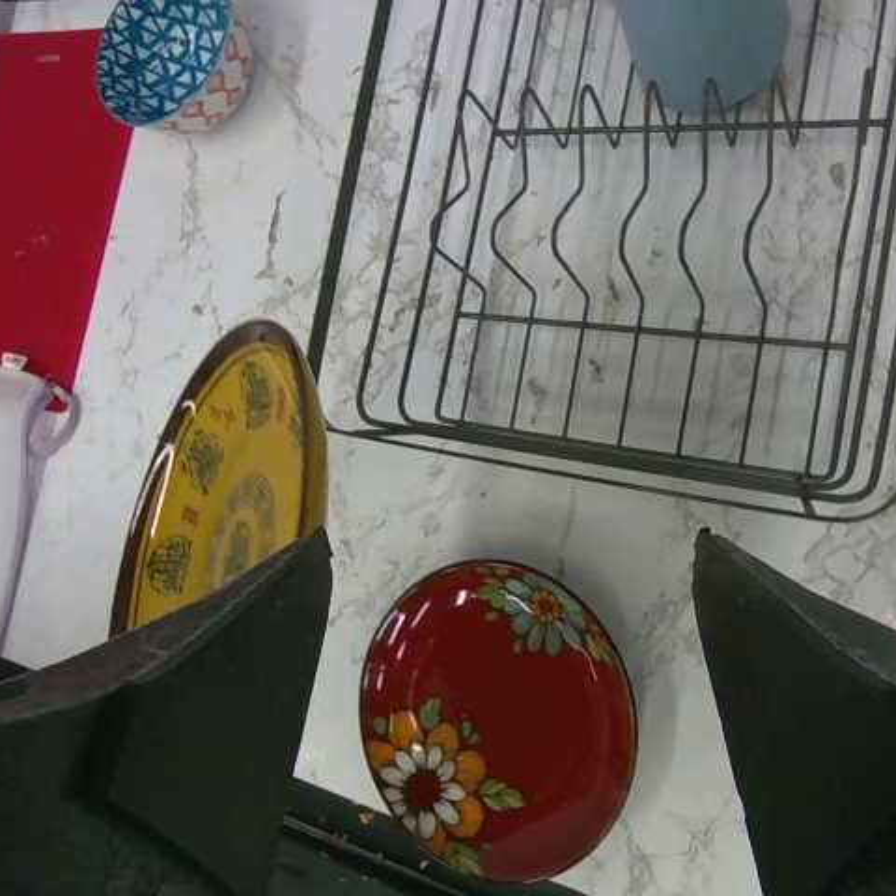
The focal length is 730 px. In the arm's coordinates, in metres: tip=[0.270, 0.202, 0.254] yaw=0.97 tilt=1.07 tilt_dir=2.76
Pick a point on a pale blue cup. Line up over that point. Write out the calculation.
Pale blue cup: pixel (686, 42)
Spot straight below the gripper: (694, 562)
Error right in the image: about 0.021 m
Error up in the image: about 0.234 m
Image right, in the arm's axes = (cos(yaw), sin(yaw)) = (cos(0.97), sin(0.97)) = (0.565, 0.825)
Image up, in the arm's axes = (-sin(yaw), cos(yaw)) = (-0.825, 0.565)
Move = error right * image right + error up * image up = 0.021 * (0.565, 0.825) + 0.234 * (-0.825, 0.565) = (-0.181, 0.150) m
Goal = tip + move = (0.270, 0.202) + (-0.181, 0.150) = (0.089, 0.352) m
Distance to move = sqrt((-0.181)^2 + 0.150^2) = 0.235 m
Lined up before the move (within 0.02 m)? 0.235 >= 0.02, so no
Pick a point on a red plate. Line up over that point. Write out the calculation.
Red plate: pixel (495, 689)
Spot straight below the gripper: (694, 562)
Error right in the image: about -0.104 m
Error up in the image: about -0.065 m
Image right, in the arm's axes = (cos(yaw), sin(yaw)) = (cos(0.97), sin(0.97)) = (0.565, 0.825)
Image up, in the arm's axes = (-sin(yaw), cos(yaw)) = (-0.825, 0.565)
Move = error right * image right + error up * image up = -0.104 * (0.565, 0.825) + (-0.065) * (-0.825, 0.565) = (-0.005, -0.123) m
Goal = tip + move = (0.270, 0.202) + (-0.005, -0.123) = (0.265, 0.079) m
Distance to move = sqrt((-0.005)^2 + (-0.123)^2) = 0.123 m
Lined up before the move (within 0.02 m)? 0.123 >= 0.02, so no
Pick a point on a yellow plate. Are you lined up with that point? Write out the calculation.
Yellow plate: pixel (234, 490)
Spot straight below the gripper: (694, 562)
Error right in the image: about -0.124 m
Error up in the image: about 0.024 m
Image right, in the arm's axes = (cos(yaw), sin(yaw)) = (cos(0.97), sin(0.97)) = (0.565, 0.825)
Image up, in the arm's axes = (-sin(yaw), cos(yaw)) = (-0.825, 0.565)
Move = error right * image right + error up * image up = -0.124 * (0.565, 0.825) + 0.024 * (-0.825, 0.565) = (-0.090, -0.089) m
Goal = tip + move = (0.270, 0.202) + (-0.090, -0.089) = (0.180, 0.113) m
Distance to move = sqrt((-0.090)^2 + (-0.089)^2) = 0.127 m
Lined up (within 0.02 m)? 0.127 >= 0.02, so no
